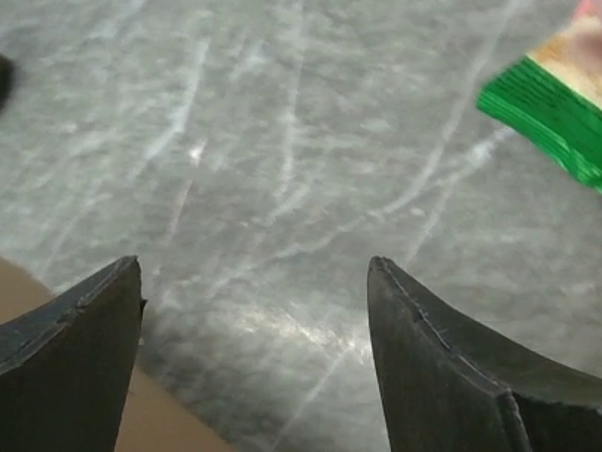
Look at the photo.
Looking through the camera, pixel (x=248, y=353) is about 40.3 cm away.
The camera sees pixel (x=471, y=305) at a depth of 34.9 cm.
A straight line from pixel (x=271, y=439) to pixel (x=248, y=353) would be 5.8 cm long.
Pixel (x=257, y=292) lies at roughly 41.7 cm from the camera.
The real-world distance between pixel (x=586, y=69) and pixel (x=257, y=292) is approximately 24.8 cm.
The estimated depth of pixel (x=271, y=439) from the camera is 37.4 cm.
